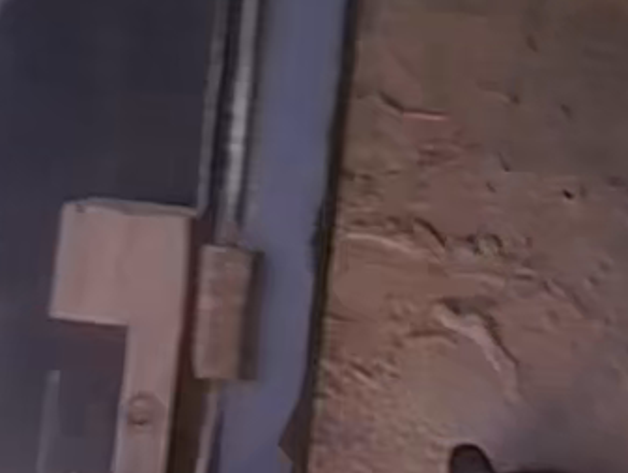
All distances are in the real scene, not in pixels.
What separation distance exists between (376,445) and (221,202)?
901 mm

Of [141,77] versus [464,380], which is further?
[464,380]

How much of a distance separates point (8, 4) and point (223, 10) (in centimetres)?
14.7

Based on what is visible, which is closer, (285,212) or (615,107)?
(285,212)

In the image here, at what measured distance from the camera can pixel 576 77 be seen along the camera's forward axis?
1338 millimetres

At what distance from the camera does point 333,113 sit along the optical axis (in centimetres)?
53.7

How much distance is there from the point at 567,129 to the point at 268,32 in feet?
2.83

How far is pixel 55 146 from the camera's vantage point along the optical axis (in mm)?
626

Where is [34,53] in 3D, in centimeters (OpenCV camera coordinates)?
(-14.7, -9.7, 62.2)

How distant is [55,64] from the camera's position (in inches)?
24.47

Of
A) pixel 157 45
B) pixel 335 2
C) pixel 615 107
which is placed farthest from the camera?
pixel 615 107

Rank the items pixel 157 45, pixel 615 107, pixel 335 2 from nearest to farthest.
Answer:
pixel 335 2 → pixel 157 45 → pixel 615 107

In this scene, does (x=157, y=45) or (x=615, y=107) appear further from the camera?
(x=615, y=107)

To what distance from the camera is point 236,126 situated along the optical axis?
545 millimetres

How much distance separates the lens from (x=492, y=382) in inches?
54.74

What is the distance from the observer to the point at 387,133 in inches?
53.88

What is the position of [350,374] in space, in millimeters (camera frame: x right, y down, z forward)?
(42, 160, 1400)

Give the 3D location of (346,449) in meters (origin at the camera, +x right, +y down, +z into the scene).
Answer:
(0.037, 0.246, 1.400)

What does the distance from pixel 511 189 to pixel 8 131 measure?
82.8 centimetres

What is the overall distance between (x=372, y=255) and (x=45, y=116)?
2.596 ft

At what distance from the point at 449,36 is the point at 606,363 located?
409 mm

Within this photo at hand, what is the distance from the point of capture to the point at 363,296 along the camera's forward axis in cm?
139.0

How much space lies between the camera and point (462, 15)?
4.422 ft
